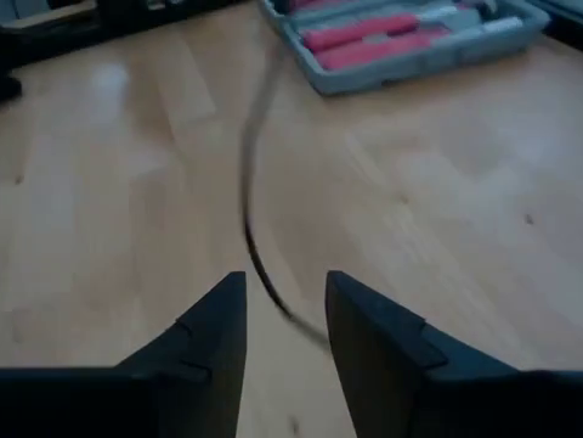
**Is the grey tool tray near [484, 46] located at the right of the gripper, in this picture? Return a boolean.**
true

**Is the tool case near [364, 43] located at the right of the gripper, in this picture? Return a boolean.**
true

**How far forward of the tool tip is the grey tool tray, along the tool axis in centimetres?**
26.2 centimetres from the fingertips.

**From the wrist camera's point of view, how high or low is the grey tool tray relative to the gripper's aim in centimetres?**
Just 7.6 centimetres up.

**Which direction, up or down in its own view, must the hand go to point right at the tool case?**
Up, as the camera sees it.

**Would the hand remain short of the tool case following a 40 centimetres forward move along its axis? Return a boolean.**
false

